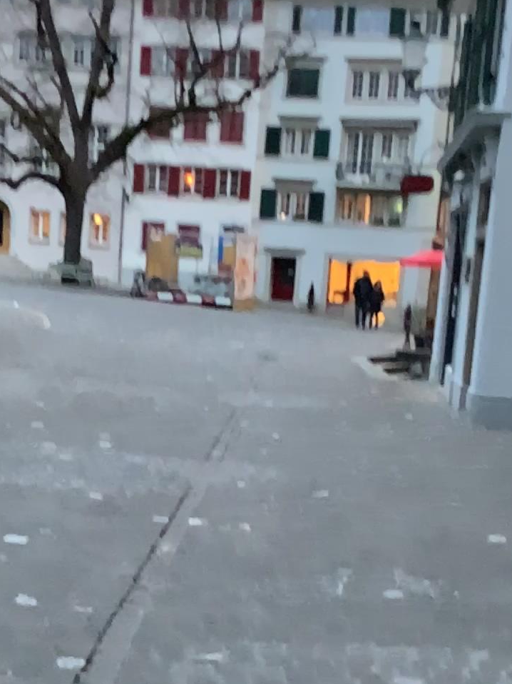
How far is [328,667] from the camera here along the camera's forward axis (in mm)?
3600

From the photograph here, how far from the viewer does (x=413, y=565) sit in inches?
185

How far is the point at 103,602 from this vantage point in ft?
13.7

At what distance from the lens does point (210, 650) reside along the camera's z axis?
3.73m
